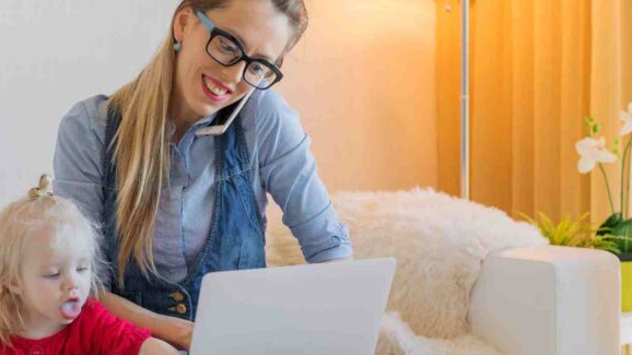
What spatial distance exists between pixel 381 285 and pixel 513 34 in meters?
1.65

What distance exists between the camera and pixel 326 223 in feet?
7.02

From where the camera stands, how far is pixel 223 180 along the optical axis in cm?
206

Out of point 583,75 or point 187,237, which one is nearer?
point 187,237

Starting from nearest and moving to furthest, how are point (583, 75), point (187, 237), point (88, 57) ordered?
point (187, 237)
point (88, 57)
point (583, 75)

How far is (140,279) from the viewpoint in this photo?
1981 mm

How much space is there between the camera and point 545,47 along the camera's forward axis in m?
3.14

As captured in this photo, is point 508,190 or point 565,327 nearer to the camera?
point 565,327

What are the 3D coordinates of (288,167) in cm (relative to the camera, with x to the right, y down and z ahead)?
(-5, -2, 211)

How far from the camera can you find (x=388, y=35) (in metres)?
3.24

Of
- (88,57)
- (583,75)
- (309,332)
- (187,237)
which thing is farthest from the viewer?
(583,75)

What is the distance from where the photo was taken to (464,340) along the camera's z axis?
236cm

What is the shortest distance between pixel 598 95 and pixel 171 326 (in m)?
1.47

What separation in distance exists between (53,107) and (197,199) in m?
0.62

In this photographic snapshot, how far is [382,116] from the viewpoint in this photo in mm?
3238

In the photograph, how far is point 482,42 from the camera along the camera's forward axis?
3.33m

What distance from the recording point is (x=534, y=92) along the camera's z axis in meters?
3.19

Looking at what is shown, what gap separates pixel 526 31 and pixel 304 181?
4.18 feet

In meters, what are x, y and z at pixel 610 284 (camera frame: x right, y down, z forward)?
(0.55, 0.20, 2.35)

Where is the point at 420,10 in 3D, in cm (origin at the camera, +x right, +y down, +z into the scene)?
(28, -44, 332)

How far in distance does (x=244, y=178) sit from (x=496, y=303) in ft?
1.90

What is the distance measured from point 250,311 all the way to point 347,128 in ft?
5.17

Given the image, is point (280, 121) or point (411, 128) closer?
point (280, 121)
